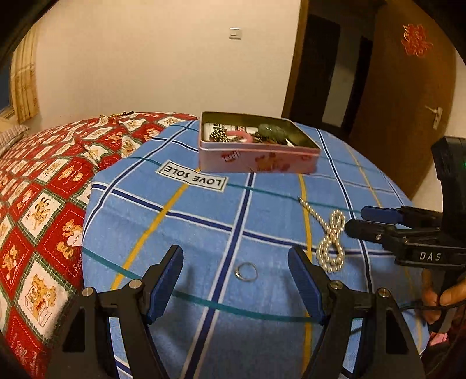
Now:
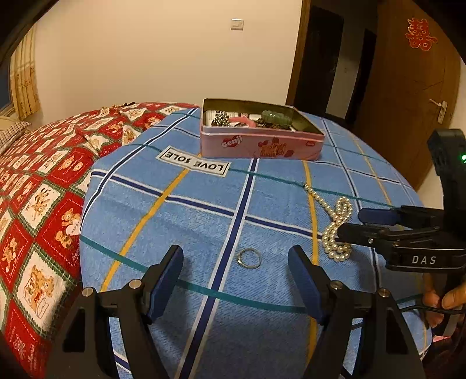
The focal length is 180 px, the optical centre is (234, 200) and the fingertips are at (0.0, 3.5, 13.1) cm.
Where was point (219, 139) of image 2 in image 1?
[217, 154]
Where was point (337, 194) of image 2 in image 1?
[331, 207]
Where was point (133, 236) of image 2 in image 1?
[135, 250]
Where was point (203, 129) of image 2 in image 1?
[201, 145]
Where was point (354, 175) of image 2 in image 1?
[348, 187]
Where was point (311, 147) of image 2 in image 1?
[307, 161]
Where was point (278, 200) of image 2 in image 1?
[274, 215]
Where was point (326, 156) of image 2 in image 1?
[321, 169]
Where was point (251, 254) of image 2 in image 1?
[248, 268]
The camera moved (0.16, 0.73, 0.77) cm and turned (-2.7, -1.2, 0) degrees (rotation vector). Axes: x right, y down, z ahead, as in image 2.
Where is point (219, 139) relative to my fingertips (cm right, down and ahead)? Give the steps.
In image 1: (217, 154)
Lens distortion: small
Corrected for the turn = (217, 154) rotated by (2.7, 1.2, 0) degrees = (221, 145)
Shift in y = 145 - 139 = 6 px, too small to triangulate
Depth by eye ≈ 22.8 cm
Right of the camera ≈ -2.1 cm
Down from the camera ≈ -8.2 cm
From the fingertips = (right, down, depth) - fingertips = (-2.1, -8.2, 22.8) - (0.0, 3.5, 13.1) = (-2.1, -11.7, 9.7) cm
Between the fingers? no
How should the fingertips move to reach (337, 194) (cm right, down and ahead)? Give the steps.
In image 1: (331, 207)
Lens distortion: too large to triangulate
Depth by eye ≈ 21.5 cm
Right of the camera ≈ 13.8 cm
Down from the camera ≈ -0.9 cm
From the fingertips = (right, down, depth) - fingertips = (13.8, -0.9, 21.5) - (0.0, 3.5, 13.1) = (13.8, -4.4, 8.4) cm
Between the fingers? no
